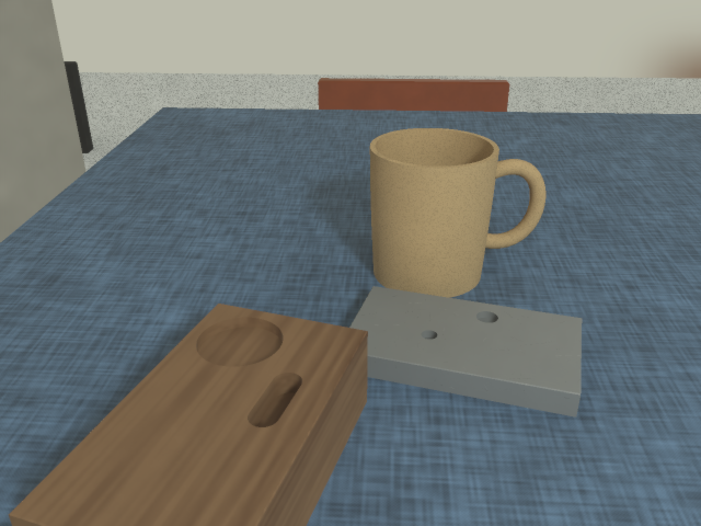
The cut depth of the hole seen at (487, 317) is 0.4 cm.
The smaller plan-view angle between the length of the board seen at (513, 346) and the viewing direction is 72 deg.
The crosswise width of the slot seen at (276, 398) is 1.3 cm.
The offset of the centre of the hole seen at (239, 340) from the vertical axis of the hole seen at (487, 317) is 14.1 cm.
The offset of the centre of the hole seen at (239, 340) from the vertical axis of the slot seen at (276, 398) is 4.6 cm.
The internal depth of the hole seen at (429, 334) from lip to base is 0.5 cm.
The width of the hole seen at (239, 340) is 3.9 cm.
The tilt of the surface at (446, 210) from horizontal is 88 deg.
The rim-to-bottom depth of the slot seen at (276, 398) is 1.1 cm.
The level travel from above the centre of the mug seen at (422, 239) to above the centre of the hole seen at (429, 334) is 9.6 cm.
